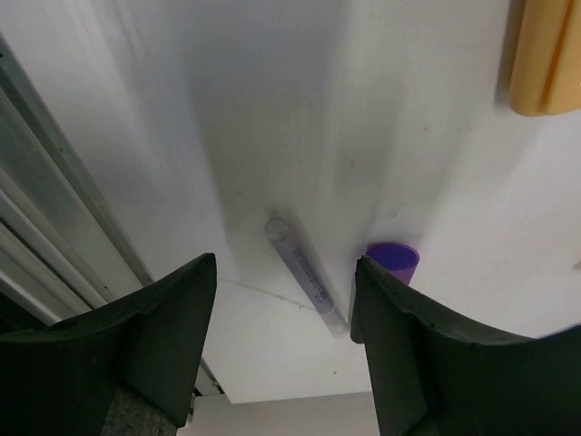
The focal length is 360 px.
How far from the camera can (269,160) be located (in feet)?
0.422

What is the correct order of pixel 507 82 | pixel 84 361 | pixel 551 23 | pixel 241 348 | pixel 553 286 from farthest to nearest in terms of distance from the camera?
pixel 241 348 → pixel 553 286 → pixel 507 82 → pixel 551 23 → pixel 84 361

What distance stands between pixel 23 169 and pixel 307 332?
19.0cm

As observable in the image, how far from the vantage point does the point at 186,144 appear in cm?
12.1

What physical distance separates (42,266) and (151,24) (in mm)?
156

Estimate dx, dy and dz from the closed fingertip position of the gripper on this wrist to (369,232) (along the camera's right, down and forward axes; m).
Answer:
(0.039, -0.011, 0.017)

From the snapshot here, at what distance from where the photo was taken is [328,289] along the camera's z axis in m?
0.206

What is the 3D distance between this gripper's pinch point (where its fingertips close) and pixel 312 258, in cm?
3.3

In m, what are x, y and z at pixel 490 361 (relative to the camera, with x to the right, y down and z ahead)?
(0.024, 0.019, 0.045)

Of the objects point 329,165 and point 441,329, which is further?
point 329,165

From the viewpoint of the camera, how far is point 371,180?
5.53 inches

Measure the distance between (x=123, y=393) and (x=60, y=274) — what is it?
160mm

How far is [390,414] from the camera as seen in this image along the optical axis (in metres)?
0.089

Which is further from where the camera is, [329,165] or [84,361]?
[329,165]

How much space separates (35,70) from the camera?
3.86 inches

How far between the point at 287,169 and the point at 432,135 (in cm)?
5.3

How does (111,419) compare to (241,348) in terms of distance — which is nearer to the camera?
(111,419)

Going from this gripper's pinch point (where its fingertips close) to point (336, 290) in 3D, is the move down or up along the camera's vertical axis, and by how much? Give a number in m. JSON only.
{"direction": "down", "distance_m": 0.024}

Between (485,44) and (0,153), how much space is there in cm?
16.0

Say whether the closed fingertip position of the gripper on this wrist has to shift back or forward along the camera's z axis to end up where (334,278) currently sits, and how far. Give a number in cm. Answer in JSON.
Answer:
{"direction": "forward", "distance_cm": 4.7}

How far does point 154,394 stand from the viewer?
8.6cm

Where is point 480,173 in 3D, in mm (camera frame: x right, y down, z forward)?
(73, -17, 142)

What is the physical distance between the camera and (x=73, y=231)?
6.40 inches

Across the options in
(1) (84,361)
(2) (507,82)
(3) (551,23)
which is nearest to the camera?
(1) (84,361)

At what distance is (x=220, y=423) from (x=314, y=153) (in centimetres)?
41.2

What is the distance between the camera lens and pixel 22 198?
140 millimetres

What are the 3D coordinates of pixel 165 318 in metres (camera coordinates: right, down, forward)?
(-0.035, 0.027, 0.093)
